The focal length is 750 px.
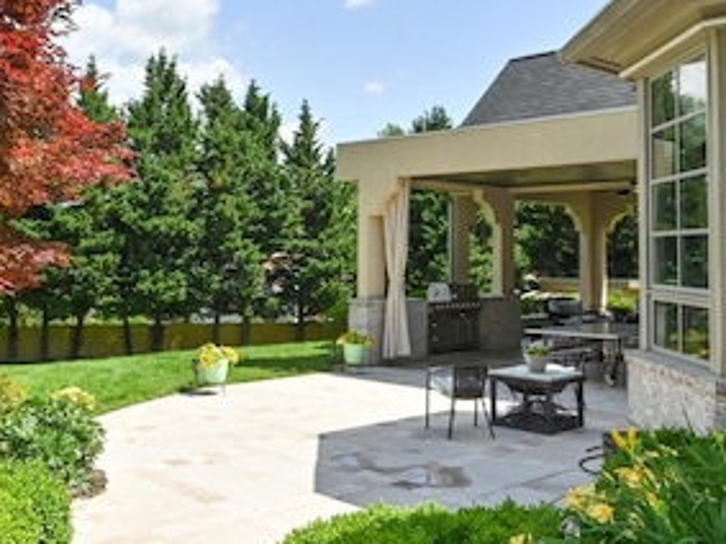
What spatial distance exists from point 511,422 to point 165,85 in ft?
48.5

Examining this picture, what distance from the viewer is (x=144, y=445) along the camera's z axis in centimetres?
798

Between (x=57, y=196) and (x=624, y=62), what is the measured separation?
540 cm

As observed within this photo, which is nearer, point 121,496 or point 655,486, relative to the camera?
point 655,486

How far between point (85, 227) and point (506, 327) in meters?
9.82

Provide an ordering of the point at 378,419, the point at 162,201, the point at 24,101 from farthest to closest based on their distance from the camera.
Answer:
the point at 162,201 > the point at 378,419 > the point at 24,101

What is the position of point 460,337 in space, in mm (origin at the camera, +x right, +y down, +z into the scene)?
(1846, 1283, 16080)

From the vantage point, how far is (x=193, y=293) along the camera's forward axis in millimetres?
18949

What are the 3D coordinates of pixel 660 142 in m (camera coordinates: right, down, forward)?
(2.53, -1.16, 7.08)

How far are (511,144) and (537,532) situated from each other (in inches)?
363

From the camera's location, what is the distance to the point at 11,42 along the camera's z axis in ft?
16.0

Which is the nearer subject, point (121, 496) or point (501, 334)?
point (121, 496)

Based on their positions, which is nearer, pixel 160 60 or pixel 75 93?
pixel 75 93

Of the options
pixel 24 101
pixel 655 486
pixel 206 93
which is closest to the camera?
pixel 655 486

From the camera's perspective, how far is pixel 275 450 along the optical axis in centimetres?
798

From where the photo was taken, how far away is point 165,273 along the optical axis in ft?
59.9

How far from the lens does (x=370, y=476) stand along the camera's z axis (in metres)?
7.14

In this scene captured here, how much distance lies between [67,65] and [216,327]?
1513 centimetres

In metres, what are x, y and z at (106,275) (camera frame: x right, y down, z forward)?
(-6.23, 0.10, 17.47)

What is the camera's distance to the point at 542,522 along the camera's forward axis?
3.70m

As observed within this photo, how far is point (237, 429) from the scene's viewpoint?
351 inches

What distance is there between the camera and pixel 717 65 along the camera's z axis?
19.0 ft

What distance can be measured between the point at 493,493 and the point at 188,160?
589 inches
